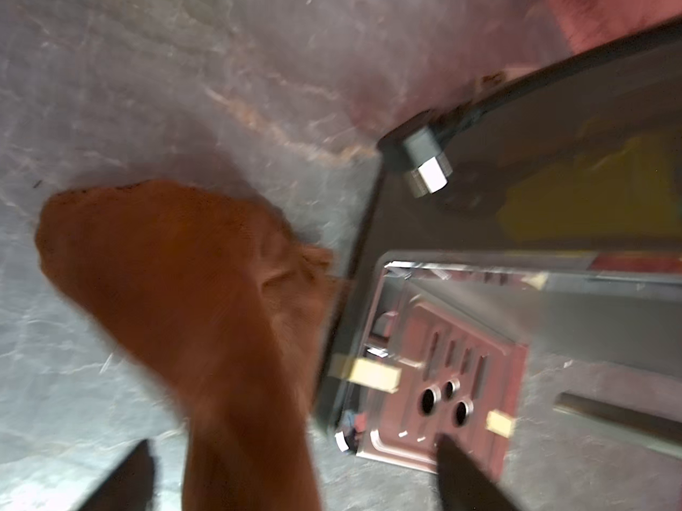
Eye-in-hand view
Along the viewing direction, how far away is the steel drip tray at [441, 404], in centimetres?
25.0
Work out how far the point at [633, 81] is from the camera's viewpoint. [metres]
0.139
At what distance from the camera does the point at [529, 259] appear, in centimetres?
15.8
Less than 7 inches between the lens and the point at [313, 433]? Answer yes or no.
No.
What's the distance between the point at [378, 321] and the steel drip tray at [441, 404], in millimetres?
79
